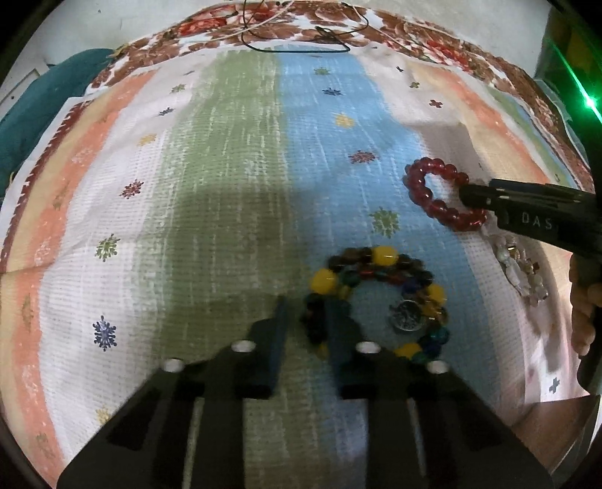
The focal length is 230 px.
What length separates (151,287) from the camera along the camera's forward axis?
0.113 m

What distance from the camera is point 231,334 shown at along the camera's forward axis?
108 millimetres

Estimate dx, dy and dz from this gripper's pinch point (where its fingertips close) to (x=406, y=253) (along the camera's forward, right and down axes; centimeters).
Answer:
(0.2, 6.2, -3.2)

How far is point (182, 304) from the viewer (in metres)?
0.112

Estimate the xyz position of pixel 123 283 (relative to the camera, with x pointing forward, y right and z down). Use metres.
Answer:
(0.111, -0.113, 0.022)

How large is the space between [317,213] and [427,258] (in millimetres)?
76

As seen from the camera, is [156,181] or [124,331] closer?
[124,331]

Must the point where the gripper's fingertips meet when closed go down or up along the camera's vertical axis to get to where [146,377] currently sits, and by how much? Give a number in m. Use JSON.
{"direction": "down", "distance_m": 0.036}

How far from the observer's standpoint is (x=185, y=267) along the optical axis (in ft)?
0.397

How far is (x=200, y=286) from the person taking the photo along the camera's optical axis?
0.118 metres

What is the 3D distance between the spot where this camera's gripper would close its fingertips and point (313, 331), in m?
0.023

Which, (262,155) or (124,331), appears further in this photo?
(262,155)

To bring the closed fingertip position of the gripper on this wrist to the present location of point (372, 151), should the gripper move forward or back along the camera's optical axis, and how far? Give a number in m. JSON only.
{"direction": "forward", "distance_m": 0.039}

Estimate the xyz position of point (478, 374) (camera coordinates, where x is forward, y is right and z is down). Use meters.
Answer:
(0.098, 0.108, 0.079)

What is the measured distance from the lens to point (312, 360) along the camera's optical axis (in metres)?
0.105

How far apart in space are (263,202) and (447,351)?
146 mm

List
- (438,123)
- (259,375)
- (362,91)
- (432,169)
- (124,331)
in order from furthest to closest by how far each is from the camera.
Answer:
(362,91) > (438,123) > (432,169) > (124,331) > (259,375)

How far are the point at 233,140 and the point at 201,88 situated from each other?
0.137m

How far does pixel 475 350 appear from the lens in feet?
0.344

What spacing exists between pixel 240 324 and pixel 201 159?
0.421 feet

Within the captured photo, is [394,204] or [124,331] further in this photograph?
[394,204]

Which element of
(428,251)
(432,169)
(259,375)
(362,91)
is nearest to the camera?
(259,375)

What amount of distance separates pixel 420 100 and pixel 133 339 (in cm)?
36.8

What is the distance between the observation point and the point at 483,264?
0.129 metres

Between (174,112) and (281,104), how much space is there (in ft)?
0.395

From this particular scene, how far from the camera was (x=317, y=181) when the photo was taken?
154 millimetres

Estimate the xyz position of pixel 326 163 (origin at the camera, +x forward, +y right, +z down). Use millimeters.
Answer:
(162, 16, -62)
